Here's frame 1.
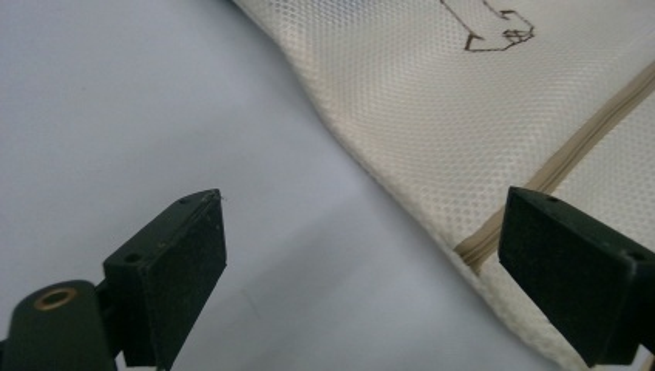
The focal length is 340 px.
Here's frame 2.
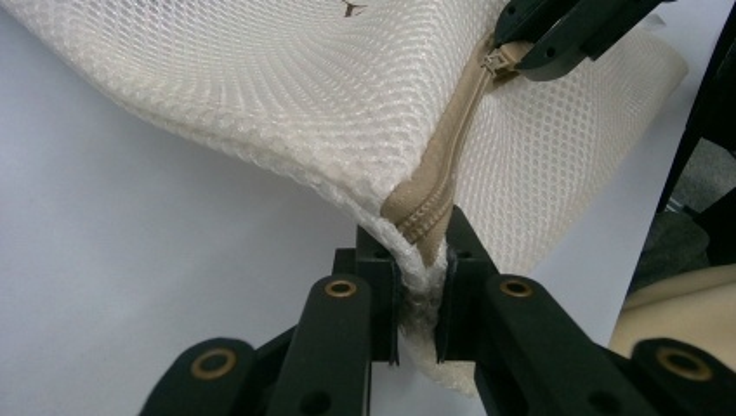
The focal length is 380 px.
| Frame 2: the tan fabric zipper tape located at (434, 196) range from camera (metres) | 0.082 |
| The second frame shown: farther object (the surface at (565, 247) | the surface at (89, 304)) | surface at (565, 247) |
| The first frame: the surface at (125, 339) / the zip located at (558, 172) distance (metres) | 0.199 |
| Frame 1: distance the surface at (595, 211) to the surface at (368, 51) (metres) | 0.150 |
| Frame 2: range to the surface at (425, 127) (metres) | 0.089 |
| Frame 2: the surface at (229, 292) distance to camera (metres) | 0.123 |
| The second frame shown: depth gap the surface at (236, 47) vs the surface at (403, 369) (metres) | 0.029 |
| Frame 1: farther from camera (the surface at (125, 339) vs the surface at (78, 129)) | surface at (78, 129) |
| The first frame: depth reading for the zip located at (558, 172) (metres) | 0.176 |
